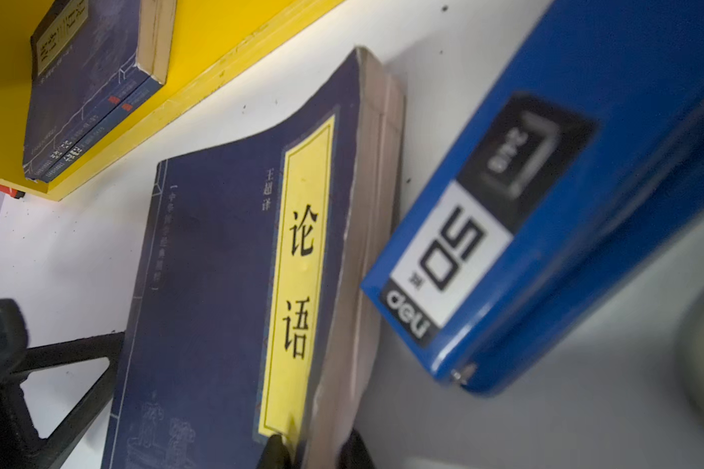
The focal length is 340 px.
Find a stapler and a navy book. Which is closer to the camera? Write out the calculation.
Stapler: at (594, 176), depth ≈ 4.6 cm
Navy book: at (213, 290), depth ≈ 13.1 cm
Comparison: 4.6 < 13.1
Closer: stapler
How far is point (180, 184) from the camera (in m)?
0.17
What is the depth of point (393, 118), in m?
0.10
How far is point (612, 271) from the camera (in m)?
0.06
